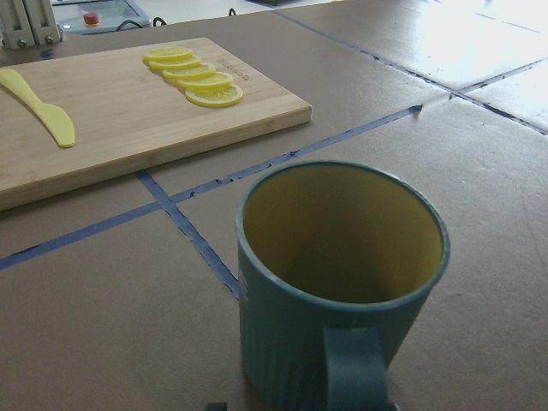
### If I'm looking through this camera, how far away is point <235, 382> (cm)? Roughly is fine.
20

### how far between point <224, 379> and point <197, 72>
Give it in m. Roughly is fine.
0.33

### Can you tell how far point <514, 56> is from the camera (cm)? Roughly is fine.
64

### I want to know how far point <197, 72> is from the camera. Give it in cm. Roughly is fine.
43

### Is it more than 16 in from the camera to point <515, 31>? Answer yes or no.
yes

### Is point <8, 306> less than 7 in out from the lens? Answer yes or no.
no

